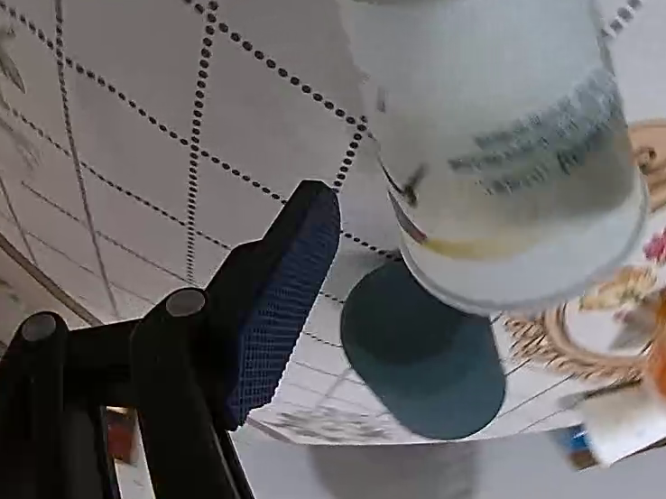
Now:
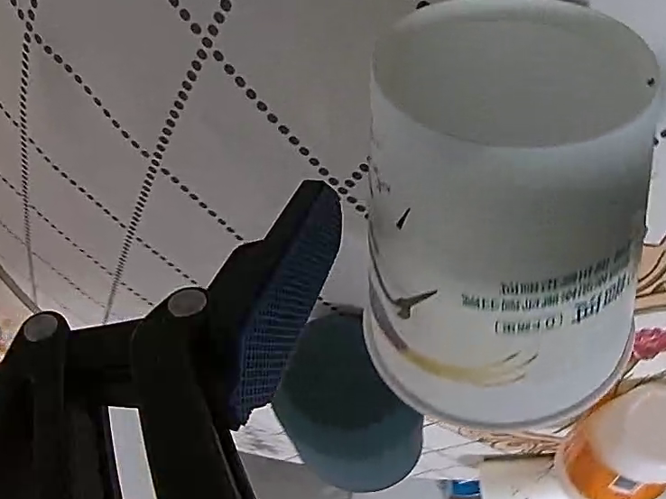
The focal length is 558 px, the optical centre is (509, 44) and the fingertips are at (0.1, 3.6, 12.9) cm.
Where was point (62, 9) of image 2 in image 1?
[84, 28]
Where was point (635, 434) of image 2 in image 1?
out of view
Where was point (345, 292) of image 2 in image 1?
[383, 234]
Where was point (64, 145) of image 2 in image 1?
[113, 158]
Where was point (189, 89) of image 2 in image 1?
[206, 67]
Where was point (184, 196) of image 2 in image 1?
[228, 174]
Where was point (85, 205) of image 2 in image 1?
[145, 214]
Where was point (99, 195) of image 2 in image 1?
[155, 198]
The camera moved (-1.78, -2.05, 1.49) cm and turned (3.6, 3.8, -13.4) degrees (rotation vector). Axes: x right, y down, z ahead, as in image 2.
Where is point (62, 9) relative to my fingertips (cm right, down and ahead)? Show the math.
Match in image 1: (84, 28)
Lens distortion: too large to triangulate
Depth by eye ≈ 12.5 cm
Right of the camera ≈ -13.2 cm
Down from the camera ≈ -1.0 cm
Offset = (right, down, depth) − fingertips = (-13.2, -1.0, 12.5) − (0.1, 3.6, 12.9) = (-13.3, -4.6, -0.4) cm
Between the fingers? no
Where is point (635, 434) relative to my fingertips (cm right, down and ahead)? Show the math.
Match in image 1: out of view, so can't triangulate
Depth by eye ≈ 27.7 cm
Right of the camera ≈ 7.8 cm
Down from the camera ≈ 24.2 cm
Offset = (right, down, depth) − fingertips = (7.8, 24.2, 27.7) − (0.1, 3.6, 12.9) = (7.7, 20.6, 14.8) cm
Between the fingers? no
